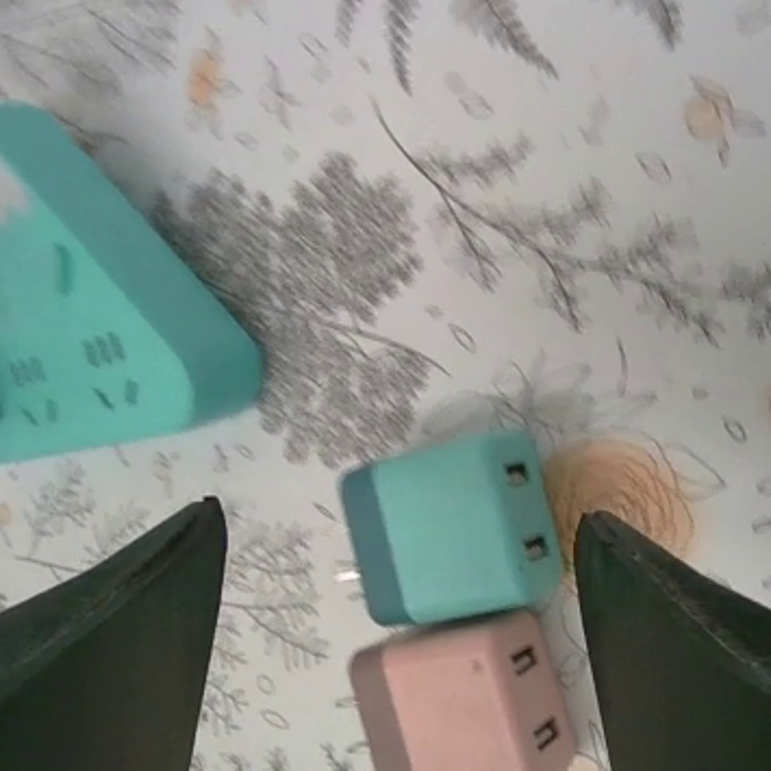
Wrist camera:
### If someone named the wrong side of the teal plug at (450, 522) for the teal plastic socket strip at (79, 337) from the camera's view, which side would the error say: right or left?
[a] right
[b] left
a

### Would shoving the teal plastic socket strip rightward bring it closer to the middle of the picture?
[a] no
[b] yes
b

